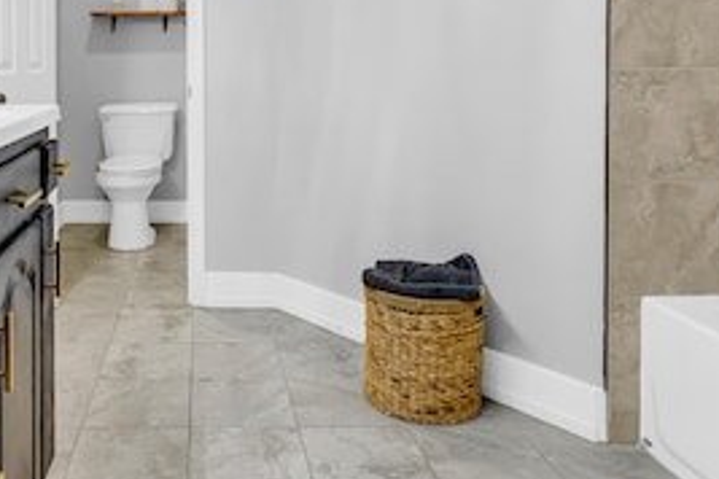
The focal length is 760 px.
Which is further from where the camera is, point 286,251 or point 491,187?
point 286,251

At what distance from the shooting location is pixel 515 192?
2480 mm

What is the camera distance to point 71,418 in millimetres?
2220

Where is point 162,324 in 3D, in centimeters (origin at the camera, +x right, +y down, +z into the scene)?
(-80, 33, 303)

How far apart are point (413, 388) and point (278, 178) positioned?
117 centimetres

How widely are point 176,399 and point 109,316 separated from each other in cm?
83

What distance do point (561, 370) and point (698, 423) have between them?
1.82 feet

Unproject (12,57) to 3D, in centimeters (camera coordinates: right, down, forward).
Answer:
(-128, -66, 254)

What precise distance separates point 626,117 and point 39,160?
1.57 m

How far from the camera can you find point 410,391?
2.38 meters

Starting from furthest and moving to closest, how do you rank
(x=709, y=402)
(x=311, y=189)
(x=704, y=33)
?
1. (x=311, y=189)
2. (x=704, y=33)
3. (x=709, y=402)

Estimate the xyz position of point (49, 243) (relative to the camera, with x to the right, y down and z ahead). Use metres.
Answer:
(-0.68, 0.01, 1.60)

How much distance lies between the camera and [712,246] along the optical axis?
7.62 ft

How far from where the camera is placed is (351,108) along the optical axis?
115 inches

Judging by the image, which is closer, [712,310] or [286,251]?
[712,310]

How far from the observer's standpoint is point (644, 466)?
89.5 inches

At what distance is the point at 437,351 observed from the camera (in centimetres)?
235

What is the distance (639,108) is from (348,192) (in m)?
1.12

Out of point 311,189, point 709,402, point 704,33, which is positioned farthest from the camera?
point 311,189

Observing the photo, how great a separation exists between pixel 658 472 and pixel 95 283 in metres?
2.33

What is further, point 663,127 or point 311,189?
point 311,189

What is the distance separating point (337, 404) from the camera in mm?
2458

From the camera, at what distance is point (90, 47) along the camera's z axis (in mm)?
4334
